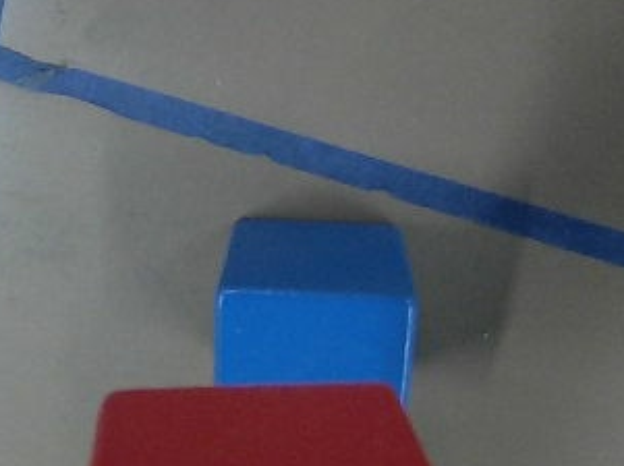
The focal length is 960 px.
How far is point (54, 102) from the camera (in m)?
0.28
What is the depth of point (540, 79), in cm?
25.6
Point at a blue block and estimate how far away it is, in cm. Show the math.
Location: (316, 297)
Opposite edges: (219, 297), (415, 313)
Span in the image = √((415 - 219)² + (313 - 297)²) = 197 px
Real span ≈ 4.8 cm
Depth = focal length · real span / span in the image = 960 · 4.8 / 197 = 23.4 cm
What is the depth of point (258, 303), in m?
0.24
